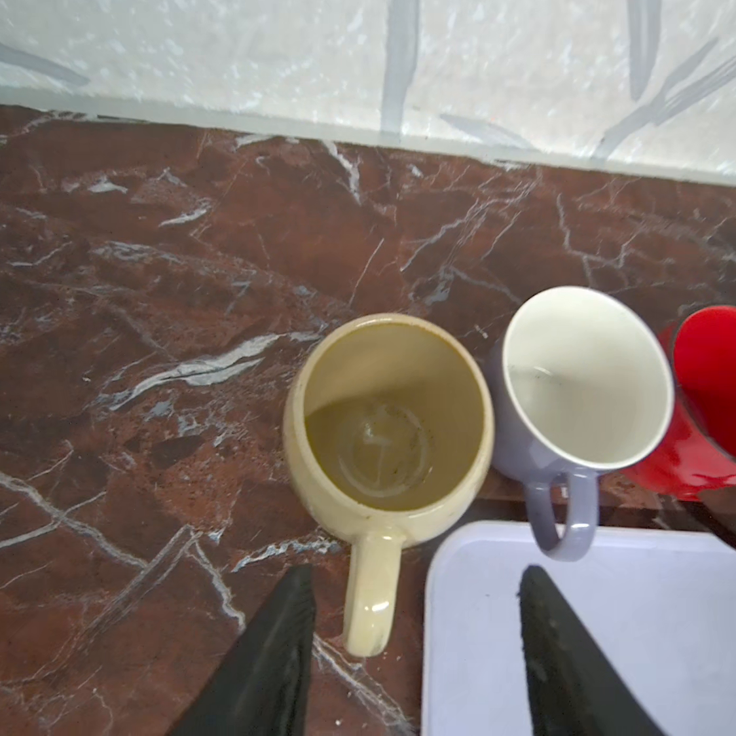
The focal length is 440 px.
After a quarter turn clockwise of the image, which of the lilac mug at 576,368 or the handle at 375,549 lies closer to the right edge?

The lilac mug.

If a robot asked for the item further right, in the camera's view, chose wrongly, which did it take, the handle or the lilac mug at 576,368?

The handle.

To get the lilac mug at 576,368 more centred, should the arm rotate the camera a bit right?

Yes.

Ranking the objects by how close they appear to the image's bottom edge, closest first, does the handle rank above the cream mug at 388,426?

Yes.

